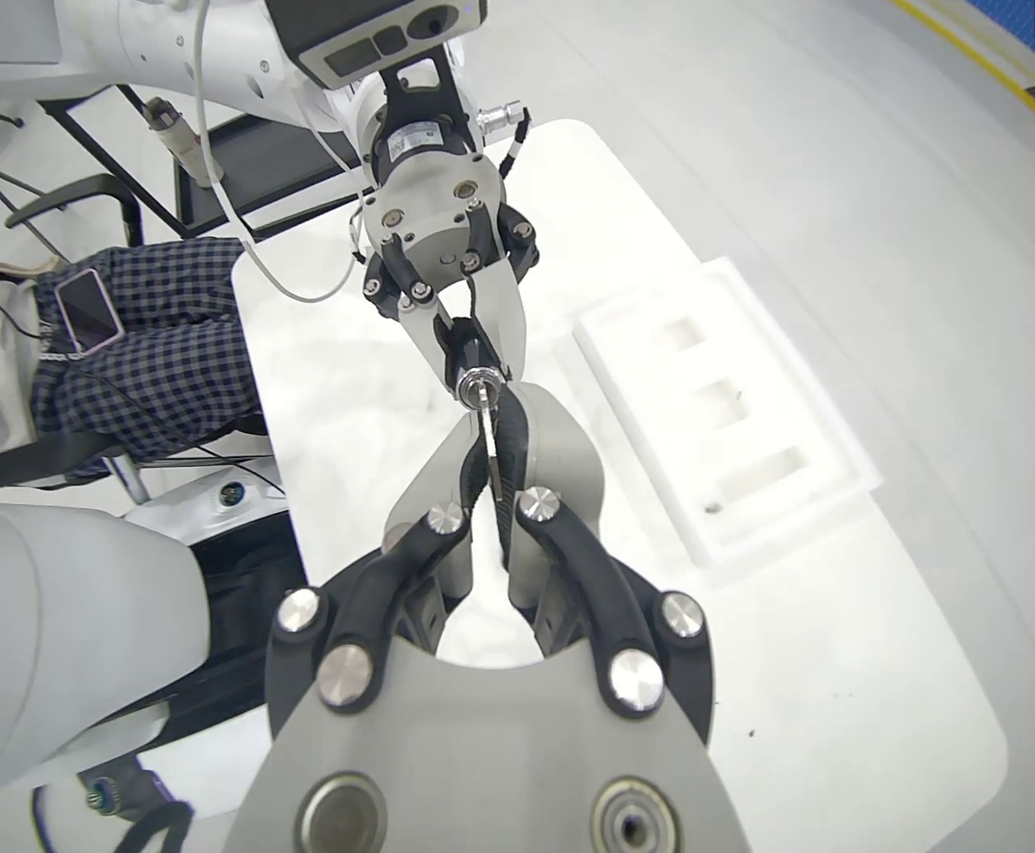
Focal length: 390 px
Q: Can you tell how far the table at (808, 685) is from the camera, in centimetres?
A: 35.7 centimetres
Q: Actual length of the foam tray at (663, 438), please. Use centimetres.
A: 31.1 centimetres
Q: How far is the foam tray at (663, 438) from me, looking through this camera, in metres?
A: 0.413 metres
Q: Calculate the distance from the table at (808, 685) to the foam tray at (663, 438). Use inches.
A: 11.3 inches
